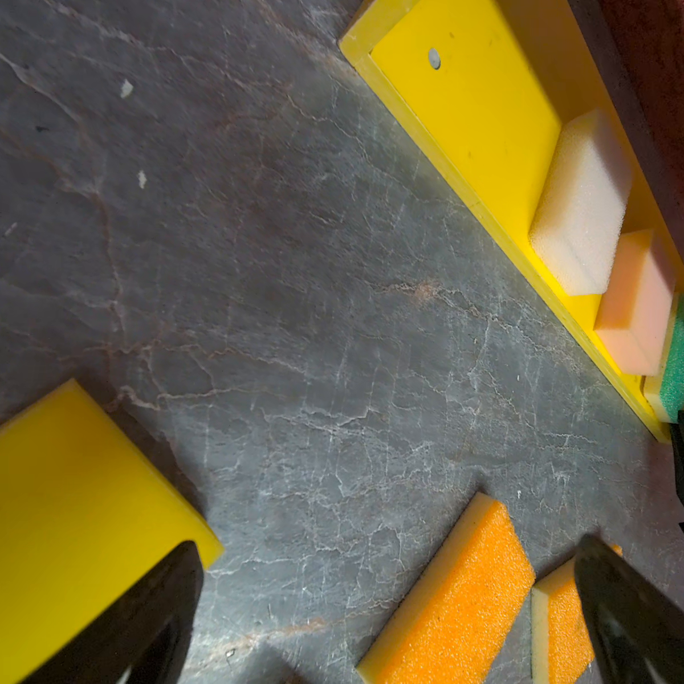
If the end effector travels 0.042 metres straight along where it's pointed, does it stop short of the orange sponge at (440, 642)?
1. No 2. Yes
2.
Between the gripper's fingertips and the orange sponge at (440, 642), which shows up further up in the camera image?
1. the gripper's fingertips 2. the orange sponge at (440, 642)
1.
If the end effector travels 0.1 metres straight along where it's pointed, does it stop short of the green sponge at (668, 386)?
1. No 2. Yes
2.
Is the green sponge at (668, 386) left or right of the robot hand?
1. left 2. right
2.
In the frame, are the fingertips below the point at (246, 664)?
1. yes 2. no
2.
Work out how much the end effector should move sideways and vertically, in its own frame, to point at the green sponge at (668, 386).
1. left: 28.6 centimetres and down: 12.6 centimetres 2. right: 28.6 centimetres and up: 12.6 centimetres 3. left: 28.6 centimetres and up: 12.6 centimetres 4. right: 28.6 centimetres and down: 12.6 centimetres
4.
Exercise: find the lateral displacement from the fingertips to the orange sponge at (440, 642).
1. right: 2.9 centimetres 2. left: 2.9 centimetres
1.
